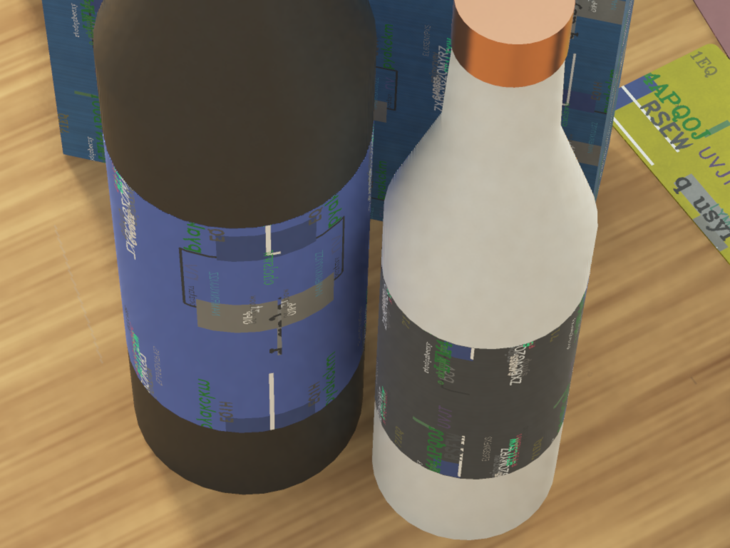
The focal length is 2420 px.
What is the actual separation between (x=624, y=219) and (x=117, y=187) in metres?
0.234

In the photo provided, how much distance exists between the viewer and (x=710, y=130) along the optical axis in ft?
2.847

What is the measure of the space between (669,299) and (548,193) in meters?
0.194

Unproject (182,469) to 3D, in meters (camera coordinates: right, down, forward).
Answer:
(-0.059, 0.063, 0.781)

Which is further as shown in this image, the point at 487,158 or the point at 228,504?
the point at 228,504

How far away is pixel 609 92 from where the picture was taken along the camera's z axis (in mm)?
756

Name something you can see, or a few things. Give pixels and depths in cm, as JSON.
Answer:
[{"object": "bottle", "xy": [483, 282], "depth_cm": 65.6}]

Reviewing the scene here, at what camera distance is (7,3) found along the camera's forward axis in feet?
2.936

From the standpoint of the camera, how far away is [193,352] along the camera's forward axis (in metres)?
0.715

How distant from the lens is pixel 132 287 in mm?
713

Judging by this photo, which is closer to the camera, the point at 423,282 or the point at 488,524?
the point at 423,282

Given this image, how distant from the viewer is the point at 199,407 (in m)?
0.741

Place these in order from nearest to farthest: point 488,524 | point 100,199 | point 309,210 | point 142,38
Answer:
point 142,38, point 309,210, point 488,524, point 100,199

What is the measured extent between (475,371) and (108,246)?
0.632 ft

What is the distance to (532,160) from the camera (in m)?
0.633

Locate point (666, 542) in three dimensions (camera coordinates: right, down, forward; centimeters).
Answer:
(9.7, 8.6, 77.6)

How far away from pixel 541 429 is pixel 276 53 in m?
0.172

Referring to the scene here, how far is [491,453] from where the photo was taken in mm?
729
